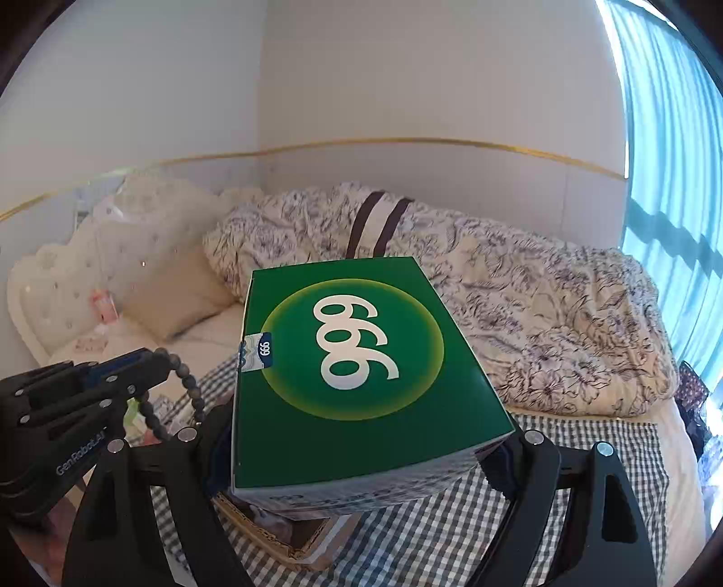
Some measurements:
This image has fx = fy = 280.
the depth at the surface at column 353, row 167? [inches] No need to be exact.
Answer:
about 51 in
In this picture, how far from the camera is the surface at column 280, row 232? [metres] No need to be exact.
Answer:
about 0.91 m
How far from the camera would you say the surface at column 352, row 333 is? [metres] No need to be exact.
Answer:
about 0.09 m
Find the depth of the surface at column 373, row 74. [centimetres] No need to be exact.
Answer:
about 105 cm
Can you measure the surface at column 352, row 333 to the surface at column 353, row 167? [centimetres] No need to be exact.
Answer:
about 141 cm
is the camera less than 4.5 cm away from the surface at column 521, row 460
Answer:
no
